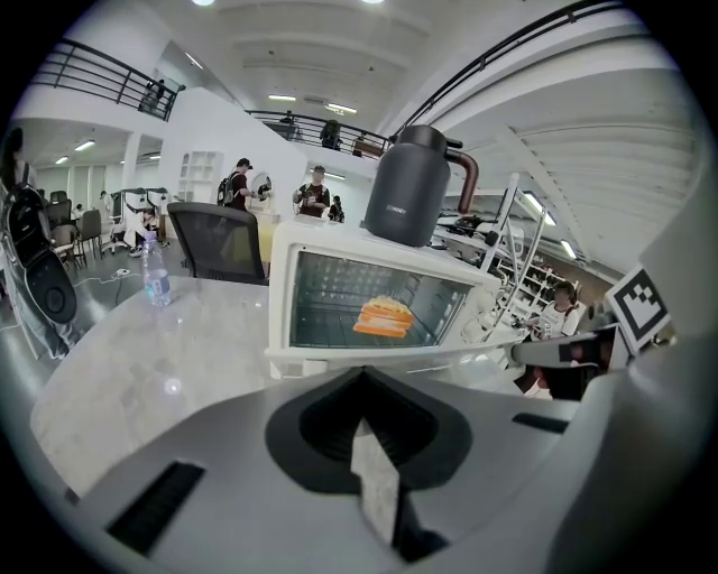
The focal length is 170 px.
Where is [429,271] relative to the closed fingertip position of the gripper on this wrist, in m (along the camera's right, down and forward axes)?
(0.093, -0.073, 0.125)

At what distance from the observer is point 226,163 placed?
7.796 feet

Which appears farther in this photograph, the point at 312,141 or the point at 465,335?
the point at 312,141

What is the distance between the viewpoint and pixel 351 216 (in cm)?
507.2

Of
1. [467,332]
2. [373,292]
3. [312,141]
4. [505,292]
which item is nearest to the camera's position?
[467,332]

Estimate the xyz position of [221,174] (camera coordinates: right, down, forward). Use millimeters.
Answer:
(-2758, -2222, 2446)

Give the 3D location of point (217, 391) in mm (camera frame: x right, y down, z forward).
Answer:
(-233, 175, 199)

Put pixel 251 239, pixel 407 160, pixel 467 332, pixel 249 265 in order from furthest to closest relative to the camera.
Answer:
pixel 249 265, pixel 251 239, pixel 467 332, pixel 407 160

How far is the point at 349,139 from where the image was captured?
391.5 cm

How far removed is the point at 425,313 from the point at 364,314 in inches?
7.41

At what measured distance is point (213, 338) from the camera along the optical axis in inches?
11.49

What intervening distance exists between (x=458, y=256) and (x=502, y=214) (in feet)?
2.417

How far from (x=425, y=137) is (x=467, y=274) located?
0.241 m

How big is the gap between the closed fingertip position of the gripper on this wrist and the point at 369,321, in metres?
0.206

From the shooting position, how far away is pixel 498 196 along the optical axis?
1010 millimetres

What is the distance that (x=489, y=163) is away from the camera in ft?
6.424

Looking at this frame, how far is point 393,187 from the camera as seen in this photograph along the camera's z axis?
24.3cm

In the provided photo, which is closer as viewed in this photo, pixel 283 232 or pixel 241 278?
pixel 283 232

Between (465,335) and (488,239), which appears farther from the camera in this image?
(488,239)

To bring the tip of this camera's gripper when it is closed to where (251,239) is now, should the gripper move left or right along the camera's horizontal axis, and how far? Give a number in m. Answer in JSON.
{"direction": "left", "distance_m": 0.435}

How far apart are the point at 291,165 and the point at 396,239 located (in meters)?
3.845

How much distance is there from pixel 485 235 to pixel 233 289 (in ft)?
5.120

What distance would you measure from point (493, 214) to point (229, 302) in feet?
7.839

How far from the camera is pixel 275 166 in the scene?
275.1 centimetres

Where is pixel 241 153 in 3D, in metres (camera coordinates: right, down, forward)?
(-2.298, -2.586, 2.386)

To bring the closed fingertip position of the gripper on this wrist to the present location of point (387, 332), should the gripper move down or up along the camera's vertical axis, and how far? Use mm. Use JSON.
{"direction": "down", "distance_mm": 43}

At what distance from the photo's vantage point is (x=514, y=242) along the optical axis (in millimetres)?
1031
